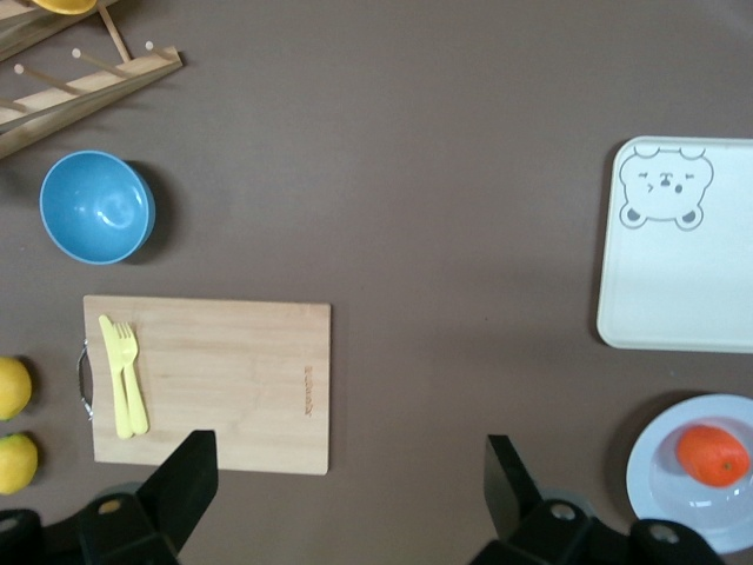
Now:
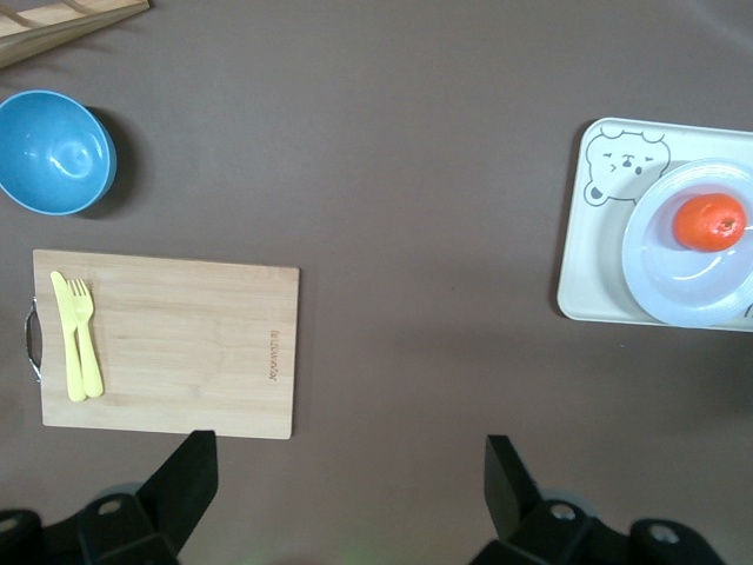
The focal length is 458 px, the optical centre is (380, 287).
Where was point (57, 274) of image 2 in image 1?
[104, 318]
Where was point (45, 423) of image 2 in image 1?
[96, 459]
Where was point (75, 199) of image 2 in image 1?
[120, 247]
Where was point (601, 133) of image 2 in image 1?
[635, 153]
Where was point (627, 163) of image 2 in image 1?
[665, 181]
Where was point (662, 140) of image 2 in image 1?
[704, 156]
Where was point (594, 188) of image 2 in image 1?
[631, 210]
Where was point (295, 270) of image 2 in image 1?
[326, 306]
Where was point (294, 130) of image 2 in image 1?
[321, 170]
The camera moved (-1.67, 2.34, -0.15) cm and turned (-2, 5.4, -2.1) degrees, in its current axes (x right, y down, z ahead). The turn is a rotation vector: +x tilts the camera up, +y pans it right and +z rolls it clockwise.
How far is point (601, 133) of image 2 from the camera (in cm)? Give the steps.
Match in image 1: (635, 153)
Lens distortion: small
Without the rotation = (635, 153) rotated by (2, -5.4, 2.1) degrees = (588, 151)
Parallax in y = 151 - 133 = 18 px
Pixels from centre = 151 - 287 = -136 px
Depth = (focal length * move down - pixels from centre * move ahead) / parallax = (458 * 2.34 - (-136) * (-0.15)) / 18 = (1071.72 - 20.4) / 18 = 1051.32 / 18 = 58.4 cm
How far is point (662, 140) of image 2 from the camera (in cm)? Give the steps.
Match in image 1: (704, 156)
Lens distortion: small
Without the rotation = (704, 156) rotated by (2, -5.4, 2.1) degrees = (650, 158)
Parallax in y = 158 - 140 = 18 px
Pixels from centre = 158 - 287 = -129 px
Depth = (focal length * move down - pixels from centre * move ahead) / parallax = (458 * 2.34 - (-129) * (-0.15)) / 18 = (1071.72 - 19.35) / 18 = 1052.37 / 18 = 58.5 cm
